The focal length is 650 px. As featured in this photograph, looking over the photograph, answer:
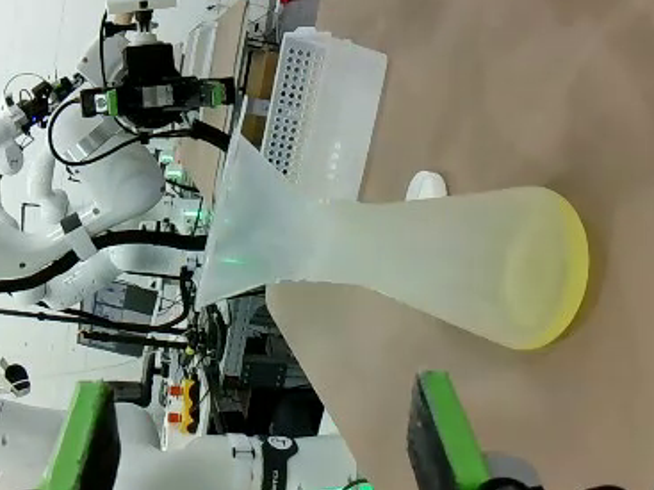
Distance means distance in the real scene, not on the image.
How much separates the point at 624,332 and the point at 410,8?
1.445ft

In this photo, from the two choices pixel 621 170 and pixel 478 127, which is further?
pixel 478 127

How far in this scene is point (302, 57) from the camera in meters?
0.838

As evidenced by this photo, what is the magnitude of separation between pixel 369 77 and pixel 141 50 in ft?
0.808

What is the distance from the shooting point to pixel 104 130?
726 mm

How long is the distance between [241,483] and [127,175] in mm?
458

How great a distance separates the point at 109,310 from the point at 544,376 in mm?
2554

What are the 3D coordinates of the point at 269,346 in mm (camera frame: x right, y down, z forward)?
(-193, 352, 2211)

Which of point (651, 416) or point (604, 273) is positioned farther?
point (604, 273)

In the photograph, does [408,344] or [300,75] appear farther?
[300,75]

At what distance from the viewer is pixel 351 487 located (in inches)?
34.72

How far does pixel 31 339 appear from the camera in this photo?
395.5 cm

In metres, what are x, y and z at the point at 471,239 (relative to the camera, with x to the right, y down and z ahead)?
(0.082, -0.003, 0.361)

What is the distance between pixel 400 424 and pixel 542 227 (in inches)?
10.68

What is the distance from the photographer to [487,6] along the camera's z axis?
1.675 feet

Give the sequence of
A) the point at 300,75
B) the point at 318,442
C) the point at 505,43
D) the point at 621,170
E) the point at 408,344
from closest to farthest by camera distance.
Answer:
the point at 621,170 → the point at 505,43 → the point at 408,344 → the point at 300,75 → the point at 318,442

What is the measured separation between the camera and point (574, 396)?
0.369 m

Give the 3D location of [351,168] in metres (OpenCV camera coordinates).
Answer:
(0.029, -0.086, 0.726)

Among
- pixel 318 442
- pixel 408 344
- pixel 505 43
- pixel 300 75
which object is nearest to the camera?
pixel 505 43

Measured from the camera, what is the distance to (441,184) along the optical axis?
0.553 m

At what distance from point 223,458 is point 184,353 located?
62.82 inches

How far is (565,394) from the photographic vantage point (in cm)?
37.6

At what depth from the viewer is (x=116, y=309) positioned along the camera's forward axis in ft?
8.881
